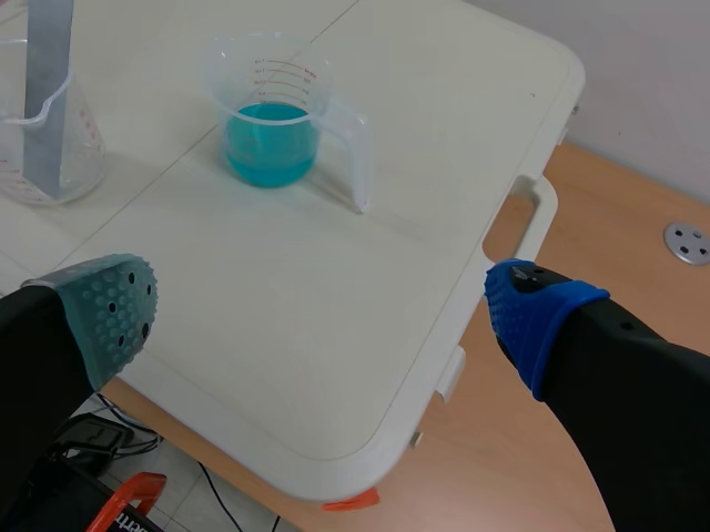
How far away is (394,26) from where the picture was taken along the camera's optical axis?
485 mm

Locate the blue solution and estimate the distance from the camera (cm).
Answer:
[269,142], 31.6 cm

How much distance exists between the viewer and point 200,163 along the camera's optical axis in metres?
0.370

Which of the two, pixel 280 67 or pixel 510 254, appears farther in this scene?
pixel 510 254

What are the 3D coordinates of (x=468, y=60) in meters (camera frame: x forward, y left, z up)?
(0.469, -0.116, 0.221)

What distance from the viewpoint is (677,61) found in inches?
22.10

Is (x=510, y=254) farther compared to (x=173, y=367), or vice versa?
(x=510, y=254)

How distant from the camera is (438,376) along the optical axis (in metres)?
0.303

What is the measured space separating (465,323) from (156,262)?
23.4cm

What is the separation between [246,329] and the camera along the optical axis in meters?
0.305

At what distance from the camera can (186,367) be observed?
288mm

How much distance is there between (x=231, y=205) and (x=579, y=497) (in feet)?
1.576

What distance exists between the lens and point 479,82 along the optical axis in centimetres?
45.4

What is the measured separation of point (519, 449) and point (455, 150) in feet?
1.126

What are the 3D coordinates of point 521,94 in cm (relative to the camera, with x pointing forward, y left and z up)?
(45.0, -16.7, 17.6)

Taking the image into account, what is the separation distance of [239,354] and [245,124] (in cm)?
15.9

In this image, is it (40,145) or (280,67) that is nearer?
(40,145)

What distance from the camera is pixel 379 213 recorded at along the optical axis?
1.193ft
